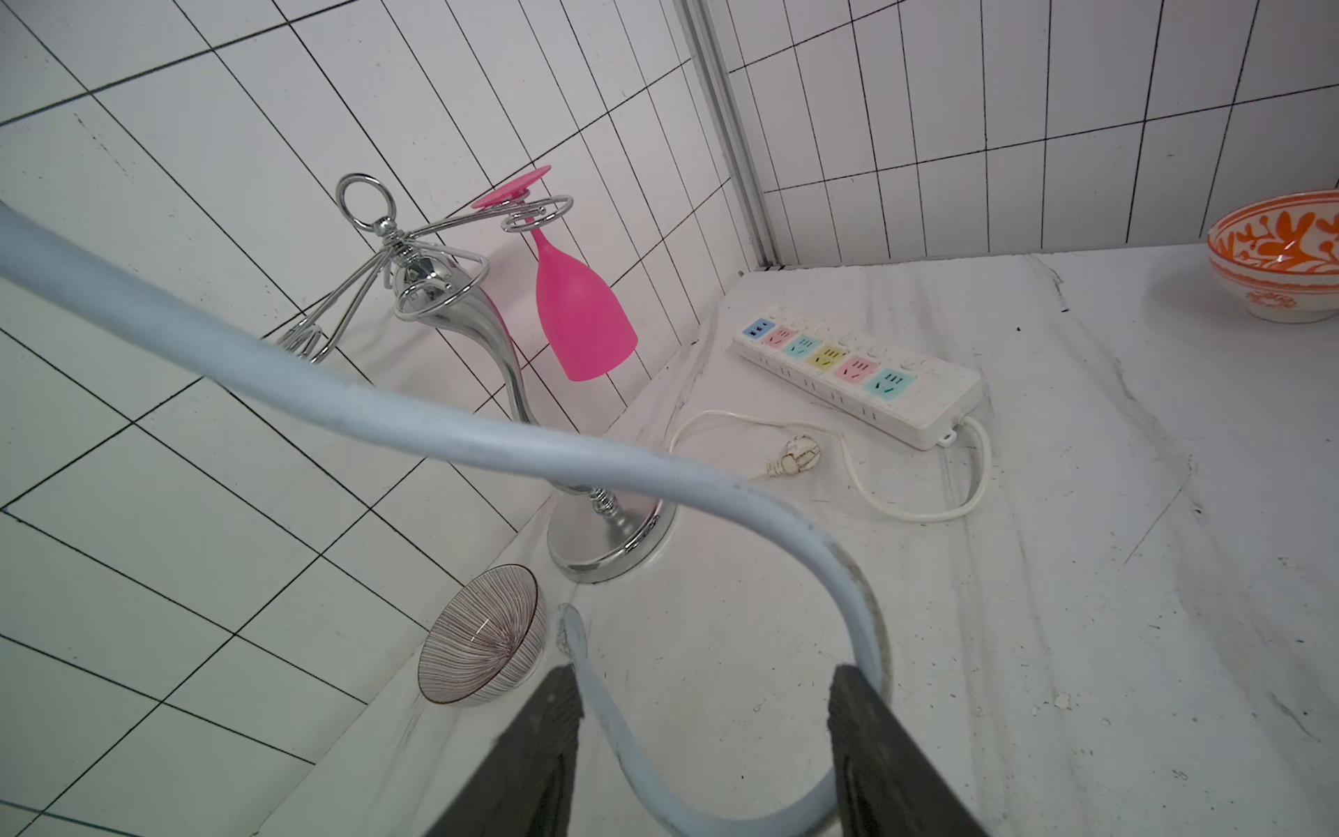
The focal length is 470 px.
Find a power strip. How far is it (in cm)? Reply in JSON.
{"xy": [904, 390], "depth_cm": 41.7}
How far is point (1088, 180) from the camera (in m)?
0.509
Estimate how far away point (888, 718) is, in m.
0.078
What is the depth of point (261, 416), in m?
0.385
